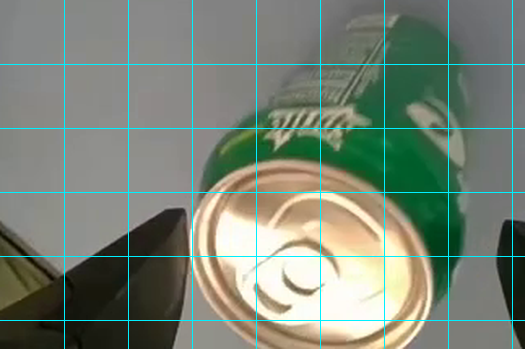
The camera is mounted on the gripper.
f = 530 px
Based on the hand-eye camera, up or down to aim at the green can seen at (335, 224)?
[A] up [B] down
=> A
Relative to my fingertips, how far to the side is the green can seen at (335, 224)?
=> Left 0.004 m
